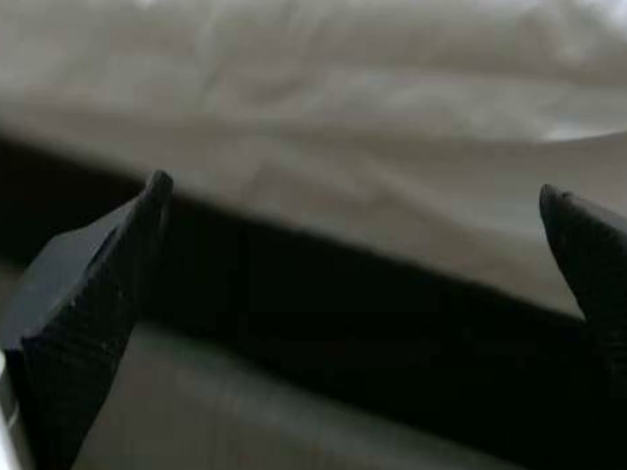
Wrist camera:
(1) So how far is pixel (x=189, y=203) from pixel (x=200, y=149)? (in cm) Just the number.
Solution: 4.9
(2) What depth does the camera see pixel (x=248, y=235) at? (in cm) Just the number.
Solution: 40.8
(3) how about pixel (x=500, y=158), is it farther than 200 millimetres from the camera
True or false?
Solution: true
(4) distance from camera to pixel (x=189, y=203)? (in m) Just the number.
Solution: 0.405
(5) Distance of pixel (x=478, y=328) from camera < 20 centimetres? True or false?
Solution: false
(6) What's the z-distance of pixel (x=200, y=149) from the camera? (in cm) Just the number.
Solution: 37.4
